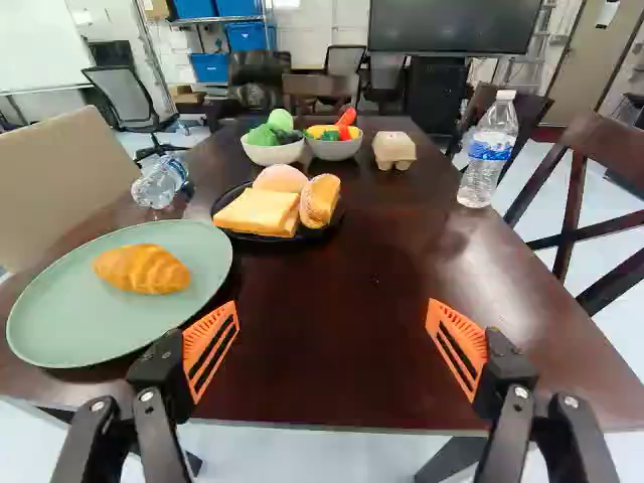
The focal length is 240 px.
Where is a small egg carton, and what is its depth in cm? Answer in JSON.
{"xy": [394, 148], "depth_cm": 58.8}
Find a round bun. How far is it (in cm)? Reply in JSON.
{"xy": [278, 176], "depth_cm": 47.6}
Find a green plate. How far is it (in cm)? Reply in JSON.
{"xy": [70, 319], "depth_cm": 27.3}
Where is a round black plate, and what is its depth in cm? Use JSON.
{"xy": [305, 233], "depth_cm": 39.4}
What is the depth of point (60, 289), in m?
0.31
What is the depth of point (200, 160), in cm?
68.2
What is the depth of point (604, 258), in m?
1.42
